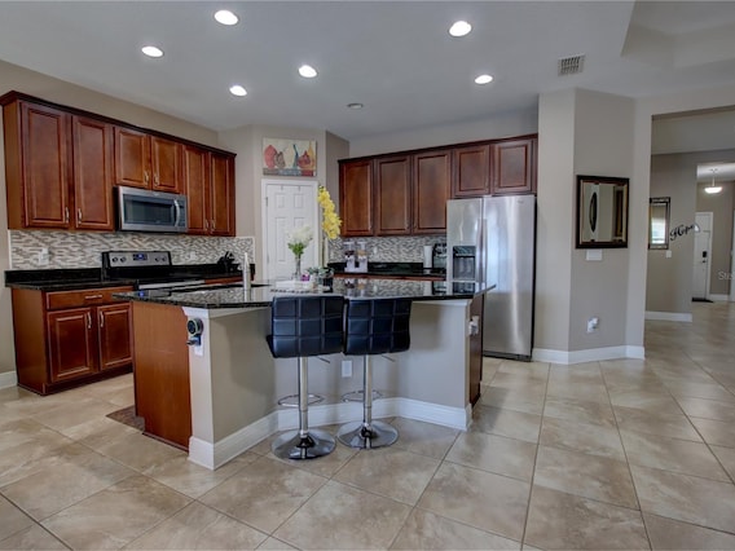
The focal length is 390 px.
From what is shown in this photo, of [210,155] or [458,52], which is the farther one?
[210,155]

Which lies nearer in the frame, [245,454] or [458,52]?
[245,454]

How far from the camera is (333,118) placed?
4.71 m

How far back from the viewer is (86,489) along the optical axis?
1862 millimetres

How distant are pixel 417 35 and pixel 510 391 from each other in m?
2.90

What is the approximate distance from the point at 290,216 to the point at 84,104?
238cm

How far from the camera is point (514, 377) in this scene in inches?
143

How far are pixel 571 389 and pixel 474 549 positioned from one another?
2.19 metres

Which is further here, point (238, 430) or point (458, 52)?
point (458, 52)

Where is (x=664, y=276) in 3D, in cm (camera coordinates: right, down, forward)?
(486, 1, 657)

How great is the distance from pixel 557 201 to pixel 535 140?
77cm

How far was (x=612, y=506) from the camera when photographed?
1.83 meters

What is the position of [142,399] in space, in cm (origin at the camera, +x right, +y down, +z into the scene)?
(-144, 79, 241)

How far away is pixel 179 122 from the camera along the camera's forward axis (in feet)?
15.0

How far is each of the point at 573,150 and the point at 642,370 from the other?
225cm

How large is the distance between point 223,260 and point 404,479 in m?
3.89

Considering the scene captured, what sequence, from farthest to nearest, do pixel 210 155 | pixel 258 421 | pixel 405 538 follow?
1. pixel 210 155
2. pixel 258 421
3. pixel 405 538

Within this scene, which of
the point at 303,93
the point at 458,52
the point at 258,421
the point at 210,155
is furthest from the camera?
the point at 210,155

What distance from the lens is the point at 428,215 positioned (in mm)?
4970

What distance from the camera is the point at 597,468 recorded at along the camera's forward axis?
6.98ft

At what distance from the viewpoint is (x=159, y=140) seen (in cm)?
413

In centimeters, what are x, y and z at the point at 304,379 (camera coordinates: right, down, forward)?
(-37, 61, 225)

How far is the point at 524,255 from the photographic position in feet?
13.3
